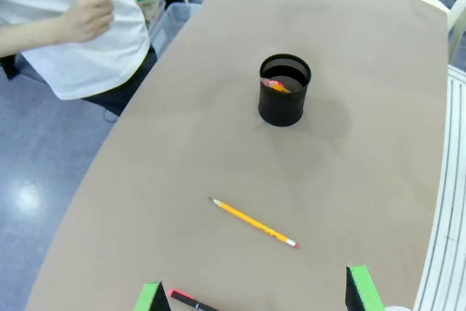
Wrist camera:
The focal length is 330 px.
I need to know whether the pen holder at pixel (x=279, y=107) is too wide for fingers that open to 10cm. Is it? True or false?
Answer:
False
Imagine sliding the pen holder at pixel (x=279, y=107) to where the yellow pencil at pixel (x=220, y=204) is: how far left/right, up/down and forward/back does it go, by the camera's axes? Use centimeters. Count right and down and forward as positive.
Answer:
[-9, +16, +0]
